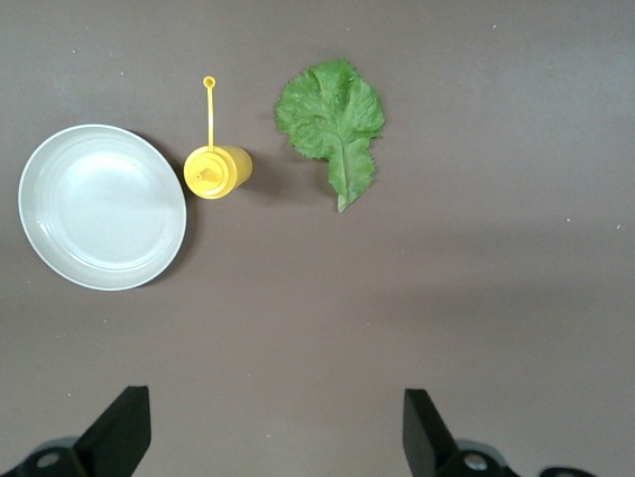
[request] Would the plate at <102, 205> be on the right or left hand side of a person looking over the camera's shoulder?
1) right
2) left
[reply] 2
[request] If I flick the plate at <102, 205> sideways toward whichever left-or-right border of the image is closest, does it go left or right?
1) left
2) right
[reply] 1
